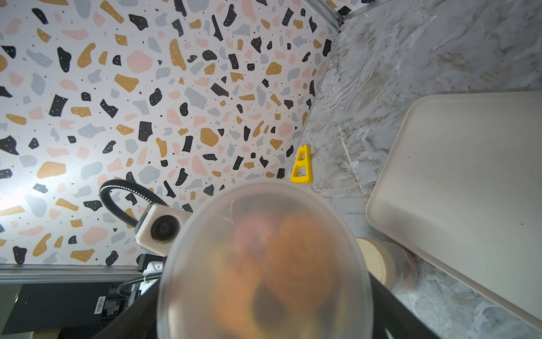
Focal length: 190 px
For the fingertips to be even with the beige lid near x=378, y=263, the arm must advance 13.5 centimetres.
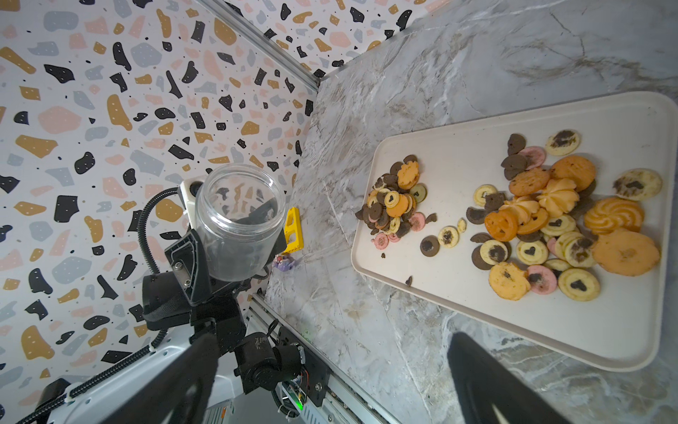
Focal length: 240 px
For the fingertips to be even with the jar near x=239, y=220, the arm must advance 13.2 centimetres.
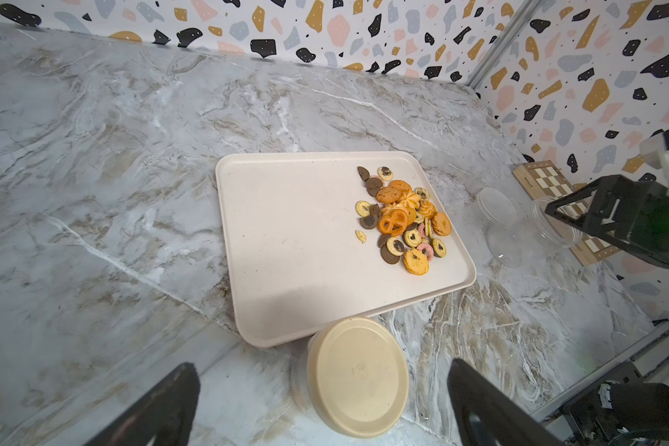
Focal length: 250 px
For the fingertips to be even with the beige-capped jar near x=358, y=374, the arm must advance 6.4 centimetres.
